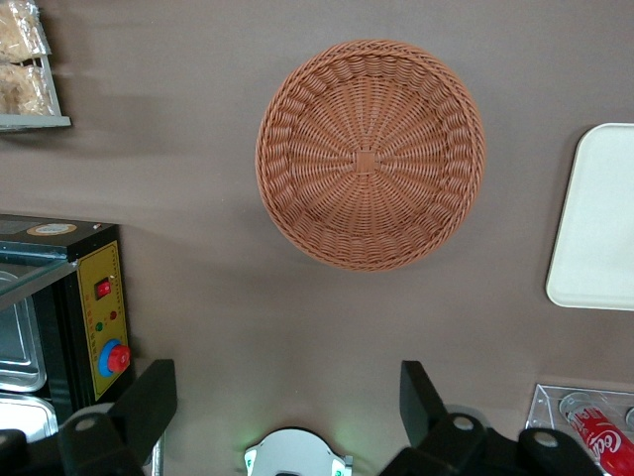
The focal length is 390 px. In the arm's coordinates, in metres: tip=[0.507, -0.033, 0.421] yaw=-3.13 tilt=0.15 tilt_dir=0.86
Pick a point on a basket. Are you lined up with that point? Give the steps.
Basket: at (370, 151)
Where the gripper would land: (337, 201)
Error right in the picture ≈ 0.047 m
Error up in the picture ≈ 0.071 m
Picture right, in the arm's axes = (cos(yaw), sin(yaw)) = (cos(-3.13), sin(-3.13)) = (-1.000, -0.012)
Picture up, in the arm's axes = (-sin(yaw), cos(yaw)) = (0.012, -1.000)
Move = error right × picture right + error up × picture up = 0.047 × (-1.000, -0.012) + 0.071 × (0.012, -1.000) = (-0.046, -0.072) m
Target = tip + move = (0.507, -0.033) + (-0.046, -0.072) = (0.461, -0.105) m
Length of the move = √((-0.046)² + (-0.072)²) = 0.085 m
Lined up (within 0.02 m)? 0.085 ≥ 0.02, so no
